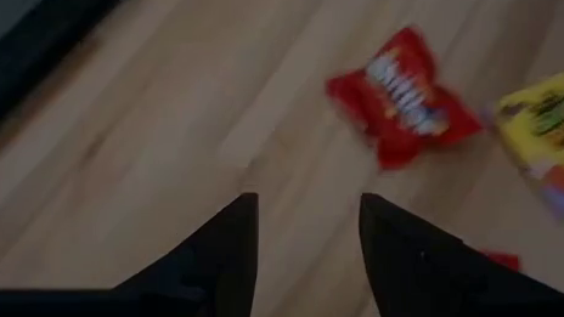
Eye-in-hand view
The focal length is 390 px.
Looking at this photo, what's the depth of the spot at pixel (309,33) in cm? -> 27.2 centimetres
Please give distance of the spot at pixel (201,103) from the spot at pixel (412,236). Give it in cm. -> 19.9 centimetres
what depth is the spot at pixel (201,103) at
Give it in cm. -> 25.4 centimetres
